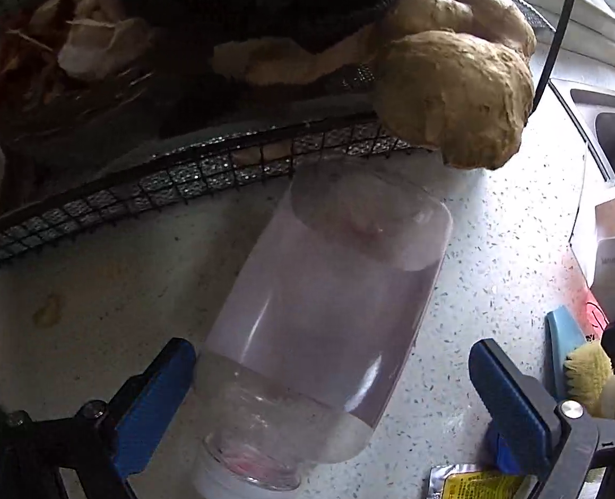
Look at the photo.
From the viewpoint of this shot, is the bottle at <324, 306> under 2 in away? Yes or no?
no
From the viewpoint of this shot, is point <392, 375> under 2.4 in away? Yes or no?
no
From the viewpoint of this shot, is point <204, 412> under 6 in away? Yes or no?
yes
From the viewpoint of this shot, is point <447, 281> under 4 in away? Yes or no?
no
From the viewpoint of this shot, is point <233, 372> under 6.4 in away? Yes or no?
yes
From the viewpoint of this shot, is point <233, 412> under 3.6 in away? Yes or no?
no
